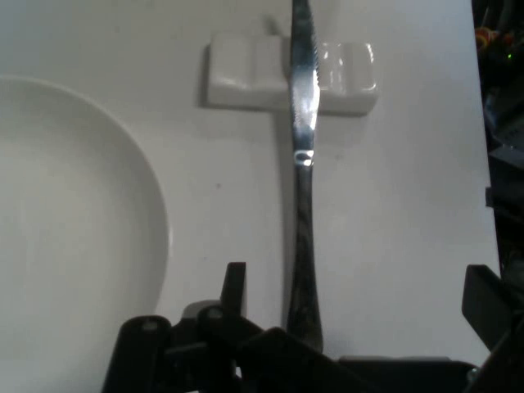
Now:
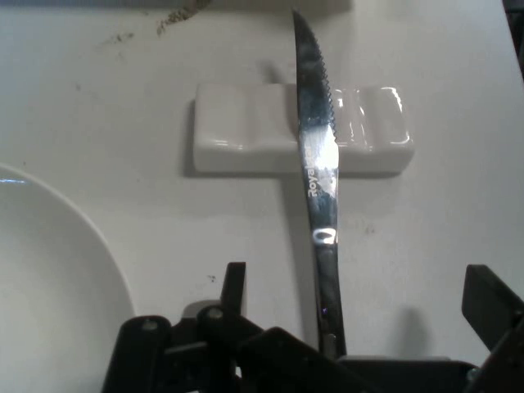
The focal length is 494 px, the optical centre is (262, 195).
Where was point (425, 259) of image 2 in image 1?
[378, 180]
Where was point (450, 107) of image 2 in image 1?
[413, 63]
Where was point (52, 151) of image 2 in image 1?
[97, 80]
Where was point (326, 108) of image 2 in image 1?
[312, 59]
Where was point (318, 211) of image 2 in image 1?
[300, 139]
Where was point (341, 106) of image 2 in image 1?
[325, 57]
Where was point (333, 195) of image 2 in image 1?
[313, 127]
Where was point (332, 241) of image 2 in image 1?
[309, 164]
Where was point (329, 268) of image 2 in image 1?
[306, 182]
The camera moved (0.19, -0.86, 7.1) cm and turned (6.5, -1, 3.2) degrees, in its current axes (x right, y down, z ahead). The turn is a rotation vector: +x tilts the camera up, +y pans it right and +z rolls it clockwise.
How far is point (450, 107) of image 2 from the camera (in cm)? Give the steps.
Match in image 1: (413, 63)
Lens distortion: small
Without the rotation = (413, 63) rotated by (-6.5, 1, -3.2) degrees = (413, 113)
Shift in x = 413 - 450 = -37 px
Pixels from centre = 413 - 262 = 151 px
Depth = (focal length · move right - pixels from centre · move ahead) / shift = (494 · 0.19 - 151 · 7.1) / (-37) = (93.86 - 1072.1) / (-37) = -978.24 / (-37) = 26.4 cm
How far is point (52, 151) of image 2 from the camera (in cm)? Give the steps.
Match in image 1: (97, 80)
Lens distortion: small
Without the rotation = (97, 80) rotated by (-6.5, 1, -3.2) degrees = (105, 147)
Shift in x = 105 - 52 = 53 px
Pixels from centre = 105 - 262 = -157 px
Depth = (focal length · move right - pixels from centre · move ahead) / shift = (494 · 0.19 - (-157) · 7.1) / 53 = (93.86 - (-1114.7)) / 53 = 1208.56 / 53 = 22.8 cm
